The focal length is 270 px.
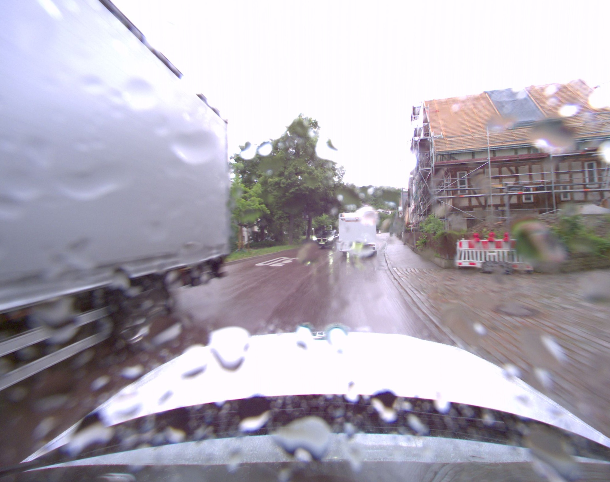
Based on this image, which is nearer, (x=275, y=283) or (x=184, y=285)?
(x=184, y=285)

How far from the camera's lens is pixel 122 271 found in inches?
123

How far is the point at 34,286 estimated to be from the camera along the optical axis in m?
2.34

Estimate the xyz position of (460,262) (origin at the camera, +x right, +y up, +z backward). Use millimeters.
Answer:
(5480, -734, -9346)

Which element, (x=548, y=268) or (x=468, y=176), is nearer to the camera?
(x=548, y=268)

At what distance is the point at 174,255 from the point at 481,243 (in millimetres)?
9305

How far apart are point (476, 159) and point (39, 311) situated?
1875cm

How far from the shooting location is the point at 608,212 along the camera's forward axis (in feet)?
32.7

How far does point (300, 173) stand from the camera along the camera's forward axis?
2765cm

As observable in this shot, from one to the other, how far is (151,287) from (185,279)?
2.93ft

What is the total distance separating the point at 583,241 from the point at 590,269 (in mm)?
1114

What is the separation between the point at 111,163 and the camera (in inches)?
120

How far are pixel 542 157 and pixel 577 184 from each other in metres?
2.60

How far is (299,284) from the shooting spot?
26.7 ft

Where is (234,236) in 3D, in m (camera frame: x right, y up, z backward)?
(-1.67, 0.13, -6.60)

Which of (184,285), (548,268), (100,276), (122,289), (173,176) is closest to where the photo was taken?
(100,276)

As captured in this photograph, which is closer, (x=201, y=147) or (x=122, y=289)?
(x=122, y=289)

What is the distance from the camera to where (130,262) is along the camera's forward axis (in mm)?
3308

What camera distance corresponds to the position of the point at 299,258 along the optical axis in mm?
15636

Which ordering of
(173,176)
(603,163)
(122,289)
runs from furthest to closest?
(603,163), (173,176), (122,289)

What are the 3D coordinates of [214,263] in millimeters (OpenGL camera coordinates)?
(-2133, -508, -6634)

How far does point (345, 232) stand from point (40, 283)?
562 inches

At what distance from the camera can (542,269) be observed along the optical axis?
7971 mm
